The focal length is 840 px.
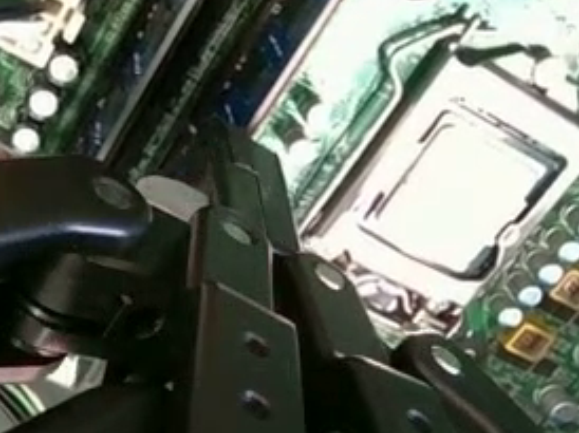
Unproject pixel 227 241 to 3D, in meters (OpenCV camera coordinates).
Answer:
(-0.009, 0.004, 0.120)

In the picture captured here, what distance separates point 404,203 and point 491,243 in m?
0.03

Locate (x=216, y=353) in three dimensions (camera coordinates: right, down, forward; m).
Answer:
(-0.008, 0.015, 0.090)

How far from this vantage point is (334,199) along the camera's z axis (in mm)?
198

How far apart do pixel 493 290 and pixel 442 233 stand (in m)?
0.03

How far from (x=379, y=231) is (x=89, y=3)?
8.5 cm

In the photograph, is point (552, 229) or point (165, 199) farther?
point (552, 229)

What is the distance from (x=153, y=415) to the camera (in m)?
0.09

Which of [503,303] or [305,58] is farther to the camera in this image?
[503,303]

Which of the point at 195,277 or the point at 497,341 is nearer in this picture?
the point at 195,277

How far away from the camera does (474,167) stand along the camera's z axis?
20.0cm

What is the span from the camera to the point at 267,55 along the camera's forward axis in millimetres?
178

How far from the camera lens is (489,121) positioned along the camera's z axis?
0.641 ft

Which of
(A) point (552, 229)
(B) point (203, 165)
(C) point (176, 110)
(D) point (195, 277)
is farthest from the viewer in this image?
(A) point (552, 229)

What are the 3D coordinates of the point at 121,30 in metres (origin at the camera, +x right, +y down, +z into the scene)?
(-0.035, -0.038, 0.170)

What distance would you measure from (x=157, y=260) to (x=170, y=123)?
6.8 centimetres

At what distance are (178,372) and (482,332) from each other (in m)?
0.15

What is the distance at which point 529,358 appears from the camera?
0.764ft

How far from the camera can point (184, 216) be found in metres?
0.13

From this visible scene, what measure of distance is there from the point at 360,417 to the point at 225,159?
68mm

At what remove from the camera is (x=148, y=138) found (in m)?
0.18

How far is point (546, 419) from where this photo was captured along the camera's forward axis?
9.80 inches

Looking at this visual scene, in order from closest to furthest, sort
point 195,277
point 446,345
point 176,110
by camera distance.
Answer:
1. point 195,277
2. point 446,345
3. point 176,110
